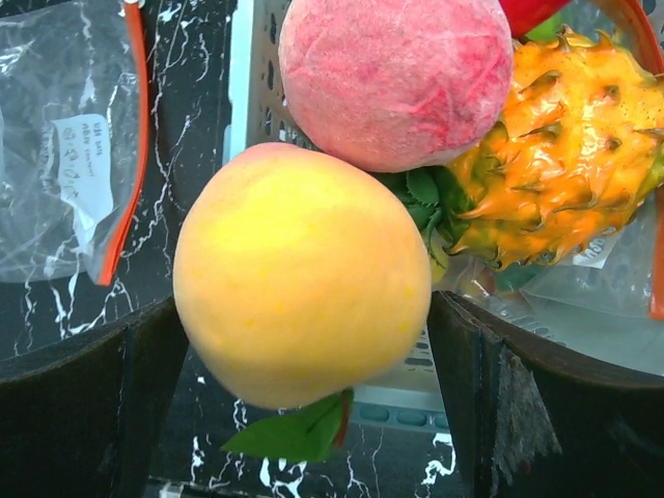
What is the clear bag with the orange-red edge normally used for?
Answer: Storing small items or food
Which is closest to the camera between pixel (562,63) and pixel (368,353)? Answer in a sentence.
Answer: Pixel (368,353) is the nearer one.
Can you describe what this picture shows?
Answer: Two dark gripper fingers hold a round yellow-orange fruit above a light-colored basket with a pinkish round item and a spiky yellow fruit, on a black surface with white veins, with a clear plastic bag at the left.
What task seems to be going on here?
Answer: A gripper seems to be moving a round fruit into or out of a basket.
